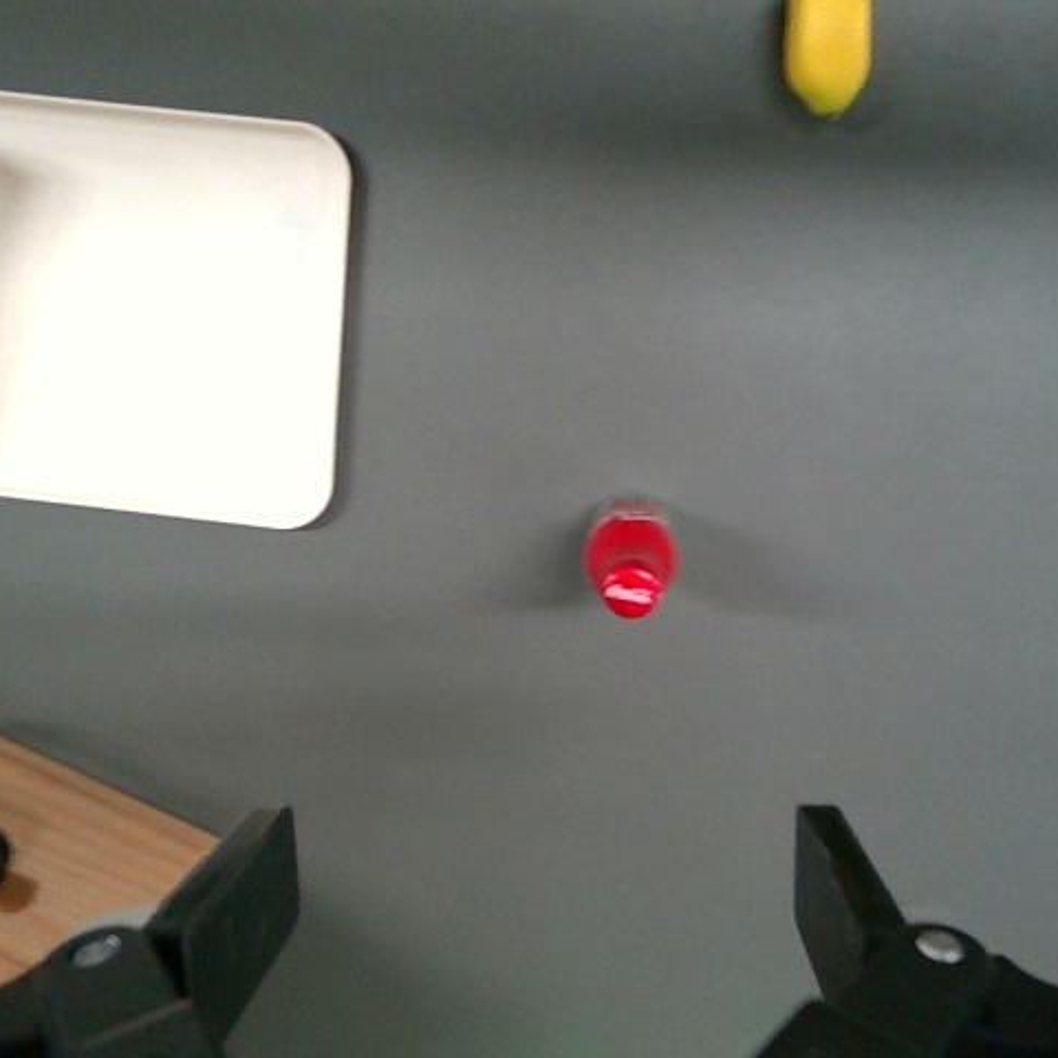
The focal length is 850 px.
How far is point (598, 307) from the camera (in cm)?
56.3
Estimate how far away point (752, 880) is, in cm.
62.0
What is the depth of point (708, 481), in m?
0.577
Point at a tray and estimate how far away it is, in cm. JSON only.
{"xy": [135, 318], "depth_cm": 57.1}
